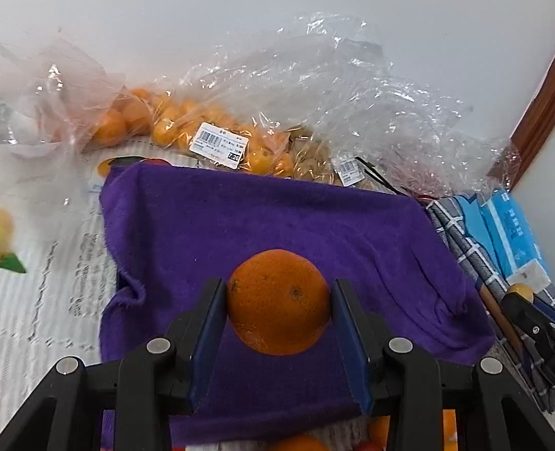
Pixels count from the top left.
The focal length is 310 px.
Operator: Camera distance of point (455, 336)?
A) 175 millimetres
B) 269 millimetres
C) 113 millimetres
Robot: B) 269 millimetres
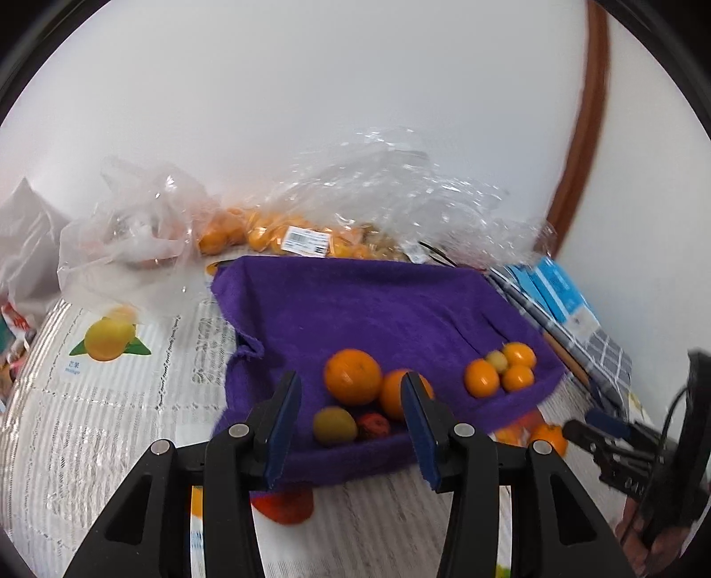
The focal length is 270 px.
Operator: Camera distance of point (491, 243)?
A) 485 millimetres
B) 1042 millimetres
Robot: A) 485 millimetres
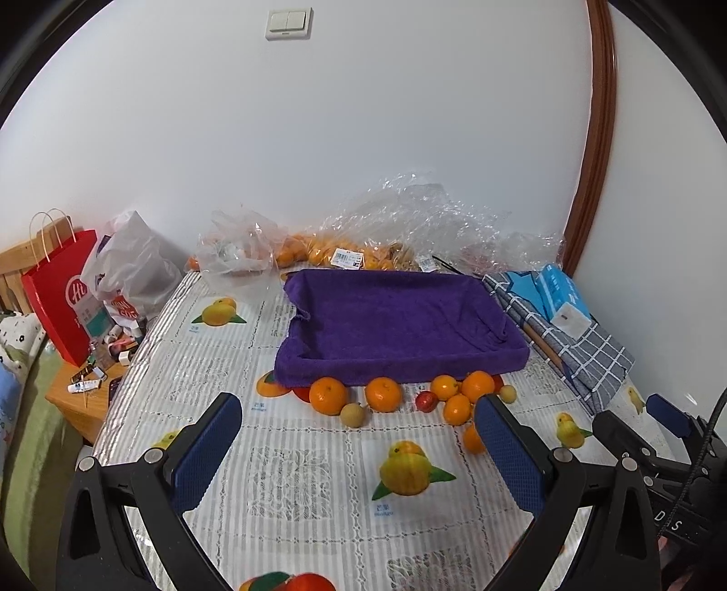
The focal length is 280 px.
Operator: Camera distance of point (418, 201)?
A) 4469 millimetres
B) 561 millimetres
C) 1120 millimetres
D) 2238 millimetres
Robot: B) 561 millimetres
